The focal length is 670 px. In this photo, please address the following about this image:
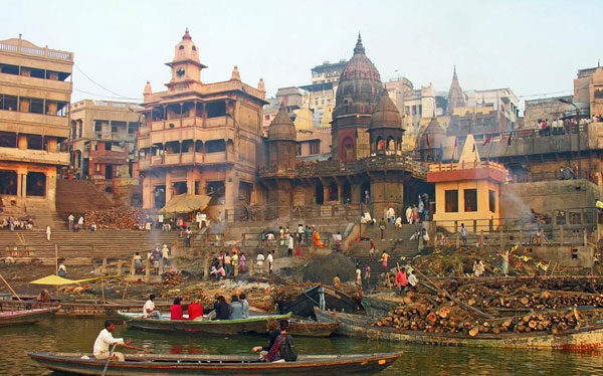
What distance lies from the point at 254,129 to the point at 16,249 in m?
22.7

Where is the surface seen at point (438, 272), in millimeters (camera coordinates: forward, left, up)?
(26578, -5470, -3386)

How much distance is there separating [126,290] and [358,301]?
1110 centimetres

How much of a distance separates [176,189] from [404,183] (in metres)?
18.0

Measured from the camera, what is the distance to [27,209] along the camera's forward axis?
151 feet

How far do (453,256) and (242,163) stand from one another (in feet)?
82.0

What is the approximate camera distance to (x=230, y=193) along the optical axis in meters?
48.5

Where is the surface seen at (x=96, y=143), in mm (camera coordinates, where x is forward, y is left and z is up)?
(63938, 19618, 4290)

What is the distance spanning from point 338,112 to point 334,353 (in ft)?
123

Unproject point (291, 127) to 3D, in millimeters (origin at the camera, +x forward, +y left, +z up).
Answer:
(49438, 708, 4510)

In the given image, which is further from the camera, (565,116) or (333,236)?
(565,116)

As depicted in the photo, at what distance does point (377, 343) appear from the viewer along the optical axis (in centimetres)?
1792

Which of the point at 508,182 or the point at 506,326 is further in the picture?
the point at 508,182

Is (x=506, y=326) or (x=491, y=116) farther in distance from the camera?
(x=491, y=116)

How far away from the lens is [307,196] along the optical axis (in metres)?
48.2

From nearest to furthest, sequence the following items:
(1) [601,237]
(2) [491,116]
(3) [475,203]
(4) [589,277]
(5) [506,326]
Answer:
(5) [506,326]
(4) [589,277]
(1) [601,237]
(3) [475,203]
(2) [491,116]

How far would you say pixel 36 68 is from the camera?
49719mm

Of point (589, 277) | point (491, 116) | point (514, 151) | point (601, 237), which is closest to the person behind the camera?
point (589, 277)

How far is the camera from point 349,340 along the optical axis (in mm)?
18500

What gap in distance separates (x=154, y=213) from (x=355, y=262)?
2199cm

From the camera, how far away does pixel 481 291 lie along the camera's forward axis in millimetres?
19594

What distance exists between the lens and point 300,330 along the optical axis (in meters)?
19.0

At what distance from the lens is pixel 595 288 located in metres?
20.4
